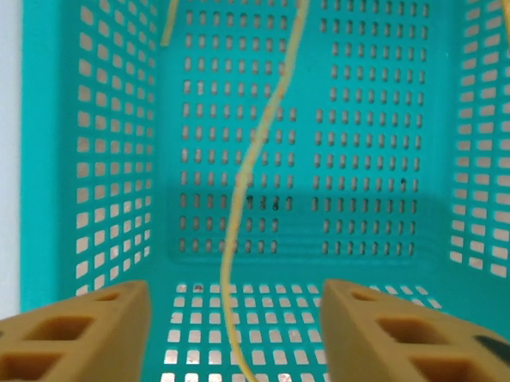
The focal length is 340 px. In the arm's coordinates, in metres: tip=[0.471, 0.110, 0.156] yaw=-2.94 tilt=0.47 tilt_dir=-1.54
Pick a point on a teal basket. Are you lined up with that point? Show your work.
Teal basket: pixel (90, 142)
Where the gripper would land: (219, 222)
Error right in the picture ≈ -0.058 m
Error up in the picture ≈ 0.047 m
Picture right, in the arm's axes = (cos(yaw), sin(yaw)) = (cos(-2.94), sin(-2.94)) = (-0.980, -0.200)
Picture up, in the arm's axes = (-sin(yaw), cos(yaw)) = (0.200, -0.980)
Move = error right × picture right + error up × picture up = -0.058 × (-0.980, -0.200) + 0.047 × (0.200, -0.980) = (0.066, -0.034) m
Target = tip + move = (0.471, 0.110) + (0.066, -0.034) = (0.537, 0.076) m
Distance to move = √(0.066² + (-0.034)²) = 0.074 m
Lined up (within 0.02 m)? 0.074 ≥ 0.02, so no
